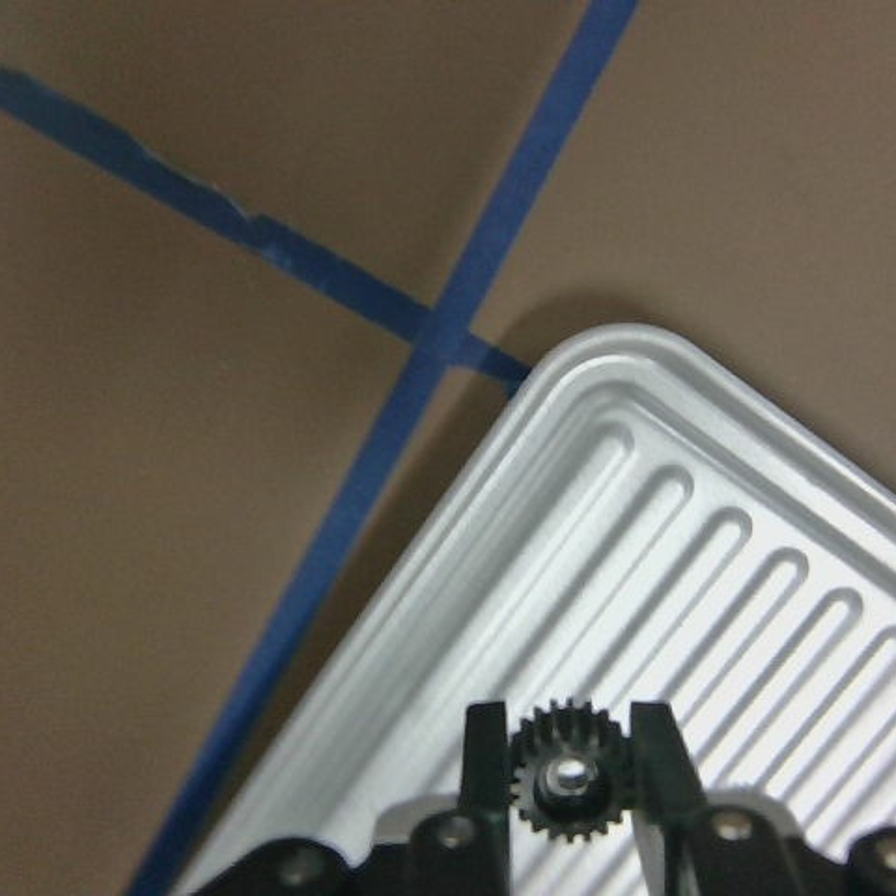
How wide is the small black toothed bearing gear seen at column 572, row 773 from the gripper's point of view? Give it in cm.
1.8 cm
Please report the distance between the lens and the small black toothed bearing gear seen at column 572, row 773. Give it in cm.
14.0 cm
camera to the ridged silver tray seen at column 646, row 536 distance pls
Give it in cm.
23.0 cm
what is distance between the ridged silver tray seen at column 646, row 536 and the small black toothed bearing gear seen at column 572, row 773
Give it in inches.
3.9 in
